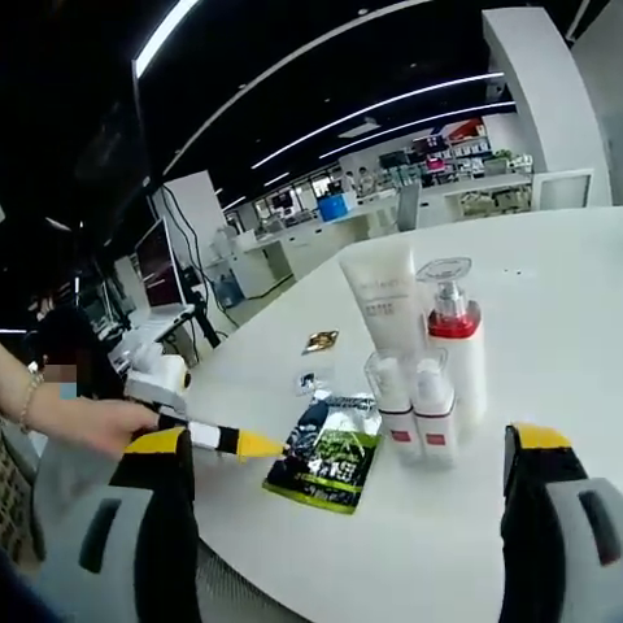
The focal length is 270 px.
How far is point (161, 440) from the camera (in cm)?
7.9
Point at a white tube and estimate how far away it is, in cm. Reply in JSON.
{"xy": [378, 269], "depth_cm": 20.4}
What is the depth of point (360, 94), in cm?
335.4
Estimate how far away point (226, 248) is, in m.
3.748
